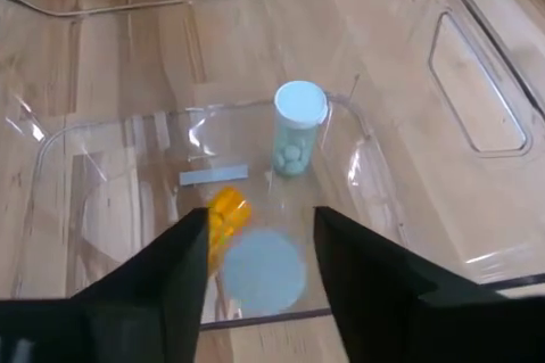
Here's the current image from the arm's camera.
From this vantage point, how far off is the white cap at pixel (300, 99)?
About 178 mm

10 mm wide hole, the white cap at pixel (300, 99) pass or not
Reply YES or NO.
NO

